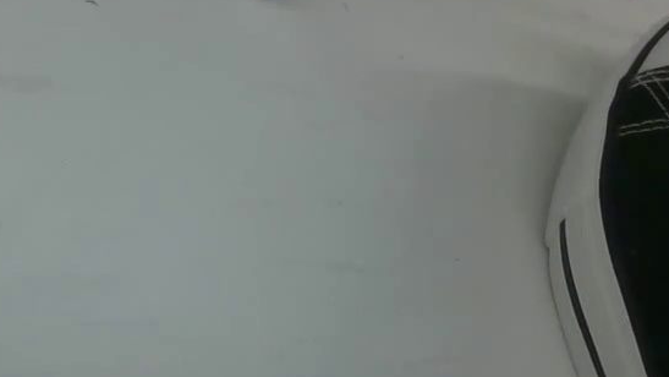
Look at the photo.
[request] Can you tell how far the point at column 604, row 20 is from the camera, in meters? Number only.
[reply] 0.449
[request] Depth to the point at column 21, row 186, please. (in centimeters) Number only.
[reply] 28.2
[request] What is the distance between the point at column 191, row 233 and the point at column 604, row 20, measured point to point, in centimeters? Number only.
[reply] 22.3
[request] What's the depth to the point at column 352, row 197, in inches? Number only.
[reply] 12.7
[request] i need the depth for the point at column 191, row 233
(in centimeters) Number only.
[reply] 29.1
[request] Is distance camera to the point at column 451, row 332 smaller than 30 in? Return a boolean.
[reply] True
